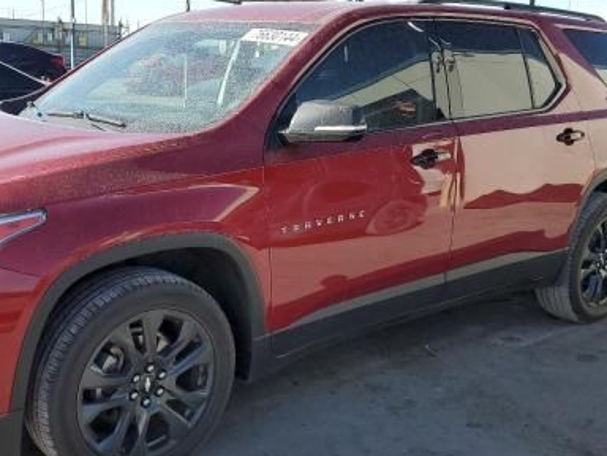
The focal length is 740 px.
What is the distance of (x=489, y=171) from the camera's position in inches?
149

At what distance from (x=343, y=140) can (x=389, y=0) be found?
118cm

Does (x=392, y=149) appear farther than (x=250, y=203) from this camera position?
Yes

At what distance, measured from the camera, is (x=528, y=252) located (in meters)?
4.20

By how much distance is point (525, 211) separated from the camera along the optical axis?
4.06m

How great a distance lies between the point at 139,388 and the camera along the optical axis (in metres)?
2.63

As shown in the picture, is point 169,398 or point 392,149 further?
point 392,149

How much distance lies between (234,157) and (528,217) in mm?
1981

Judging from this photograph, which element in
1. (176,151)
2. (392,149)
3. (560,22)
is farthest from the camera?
(560,22)

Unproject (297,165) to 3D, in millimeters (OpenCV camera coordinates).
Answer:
(-24, -245, 2940)

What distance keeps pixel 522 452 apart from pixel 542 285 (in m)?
1.57

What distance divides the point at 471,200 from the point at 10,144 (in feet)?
7.14

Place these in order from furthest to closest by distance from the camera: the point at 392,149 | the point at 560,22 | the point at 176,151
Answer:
the point at 560,22
the point at 392,149
the point at 176,151

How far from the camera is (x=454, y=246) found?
370 centimetres

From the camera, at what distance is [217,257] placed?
282 cm

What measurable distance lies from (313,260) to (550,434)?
4.29 feet

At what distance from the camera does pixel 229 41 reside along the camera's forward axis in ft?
11.0

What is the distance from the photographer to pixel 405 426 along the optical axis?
129 inches

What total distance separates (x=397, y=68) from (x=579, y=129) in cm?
139

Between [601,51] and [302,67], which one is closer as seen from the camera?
[302,67]

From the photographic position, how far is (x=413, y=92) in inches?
138

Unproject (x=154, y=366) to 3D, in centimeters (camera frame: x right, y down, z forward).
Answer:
(-54, 50, 265)

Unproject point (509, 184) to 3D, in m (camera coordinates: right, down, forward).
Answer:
(1.05, -0.22, 3.91)
